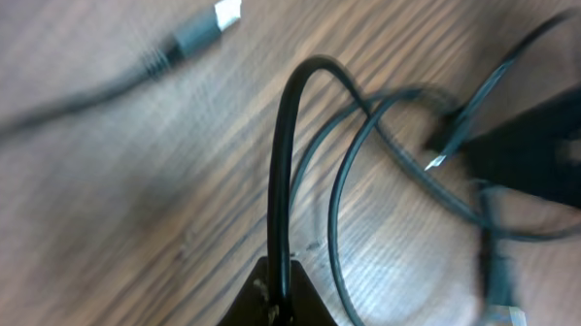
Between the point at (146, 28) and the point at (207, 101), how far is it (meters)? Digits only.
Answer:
0.040
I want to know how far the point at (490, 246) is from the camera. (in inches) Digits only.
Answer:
7.1
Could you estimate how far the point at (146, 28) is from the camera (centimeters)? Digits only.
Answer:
13.5
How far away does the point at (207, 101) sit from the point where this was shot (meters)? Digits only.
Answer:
0.141
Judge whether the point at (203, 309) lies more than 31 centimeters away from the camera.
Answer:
No
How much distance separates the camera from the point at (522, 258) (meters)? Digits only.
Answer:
0.185
